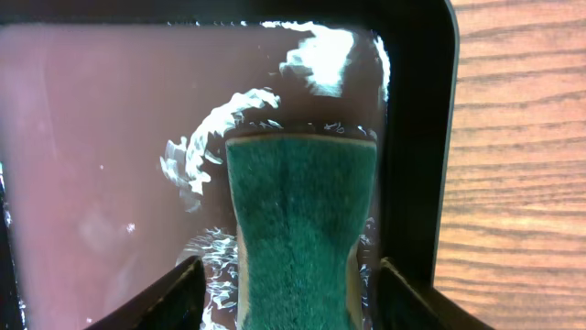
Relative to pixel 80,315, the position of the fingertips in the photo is higher.
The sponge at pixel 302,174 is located 3 centimeters from the end effector's fingertips.
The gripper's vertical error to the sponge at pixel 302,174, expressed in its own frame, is 3 centimeters up.
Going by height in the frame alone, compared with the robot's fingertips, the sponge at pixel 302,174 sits higher.
